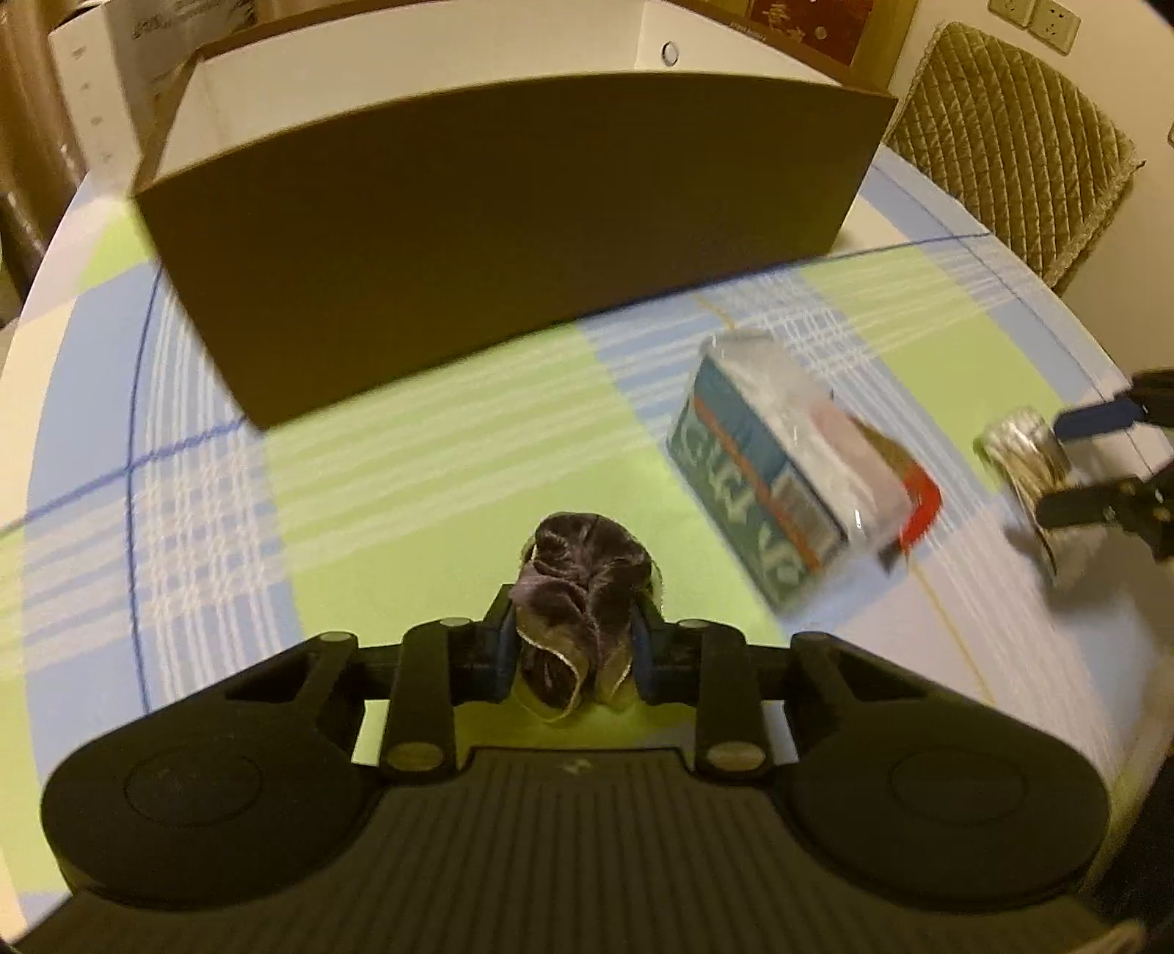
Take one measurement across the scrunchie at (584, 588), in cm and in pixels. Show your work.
True span ≈ 5.4 cm
Edge pixels: (544, 703), (608, 518)
Span in the image = √((608 − 544)² + (703 − 518)²) = 196 px
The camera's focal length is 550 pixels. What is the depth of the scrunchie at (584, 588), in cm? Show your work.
Depth = focal length × true span / span in the image = 550 × 5.4 / 196 = 15.2 cm
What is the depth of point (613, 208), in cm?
19.8
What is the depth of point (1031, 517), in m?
0.203
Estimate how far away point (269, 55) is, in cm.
23.4
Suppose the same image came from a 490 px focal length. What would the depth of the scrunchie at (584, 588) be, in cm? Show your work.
Depth = focal length × true span / span in the image = 490 × 5.4 / 196 = 13.5 cm
